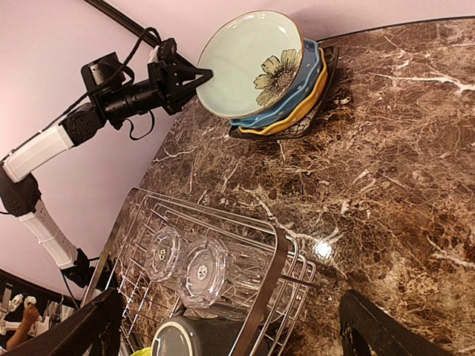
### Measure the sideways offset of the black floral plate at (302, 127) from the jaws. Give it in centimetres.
9.8 cm to the right, roughly.

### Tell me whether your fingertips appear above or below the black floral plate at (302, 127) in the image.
The fingertips appear below the black floral plate at (302, 127) in the image.

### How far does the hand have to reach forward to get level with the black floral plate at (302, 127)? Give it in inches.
Around 10.7 in forward.

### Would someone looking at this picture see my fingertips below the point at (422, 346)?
No.

